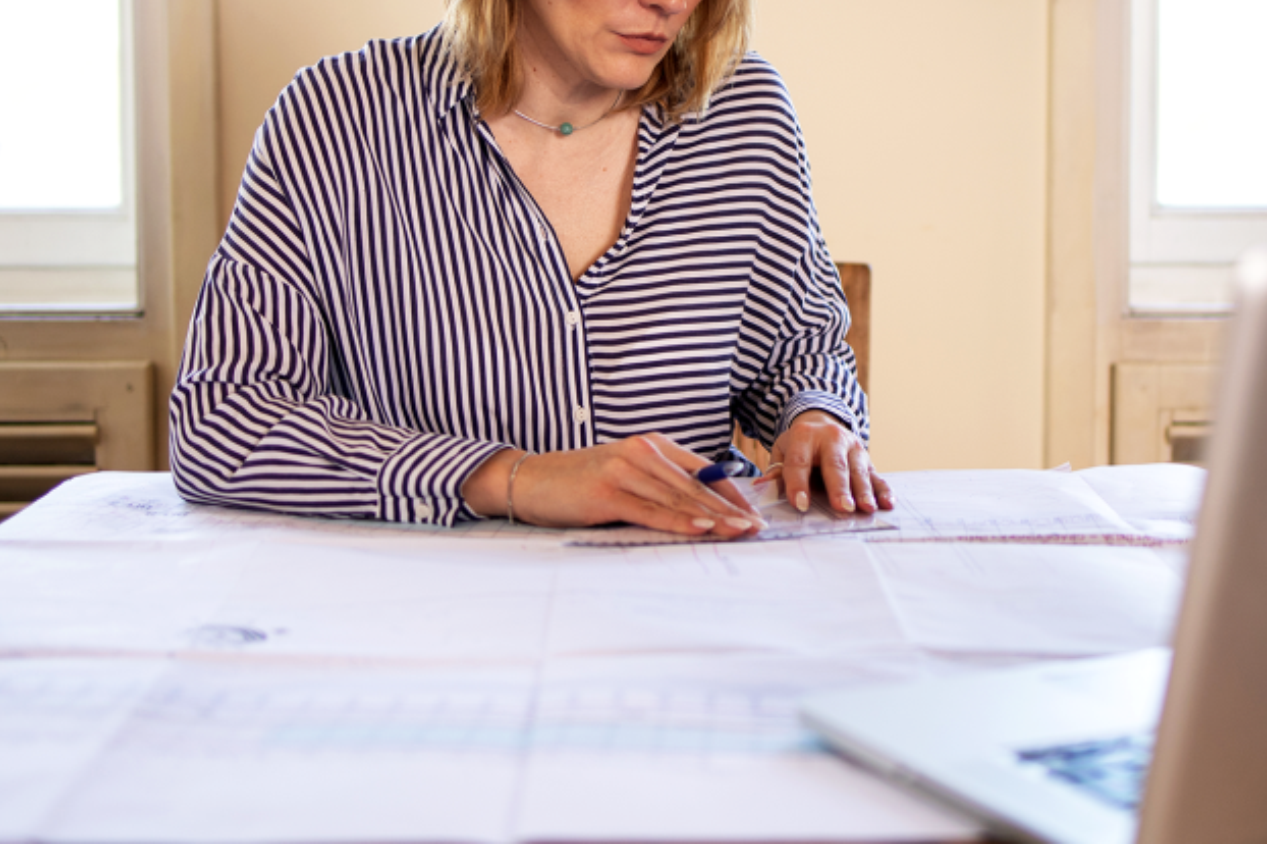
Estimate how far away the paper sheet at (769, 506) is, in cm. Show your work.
Endpoints: (568, 536), (895, 510)
Physical size ≈ 25.7 cm
Size in pixels = √((895 - 568)² + (536 - 510)²) = 328 px
Focal length ≈ 1420 px
Distance from the camera = focal length × physical size / size in pixels = 1420 × 25.7 / 328 = 111.3 cm
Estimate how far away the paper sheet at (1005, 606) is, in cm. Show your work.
Endpoints: (883, 590), (1179, 598)
Physical size ≈ 19.1 cm
Size in pixels = √((1179 - 883)² + (598 - 590)²) = 296 px
Distance from the camera = focal length × physical size / size in pixels = 1420 × 19.1 / 296 = 91.6 cm
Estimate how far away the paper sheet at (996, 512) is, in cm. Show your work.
Endpoints: (867, 537), (1160, 541)
Physical size ≈ 23.7 cm
Size in pixels = √((1160 - 867)² + (541 - 537)²) = 293 px
Distance from the camera = focal length × physical size / size in pixels = 1420 × 23.7 / 293 = 114.9 cm
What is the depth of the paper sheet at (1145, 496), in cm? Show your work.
Endpoints: (1068, 474), (1202, 494)
Physical size ≈ 11.4 cm
Size in pixels = √((1202 - 1068)² + (494 - 474)²) = 135 px
Distance from the camera = focal length × physical size / size in pixels = 1420 × 11.4 / 135 = 119.9 cm
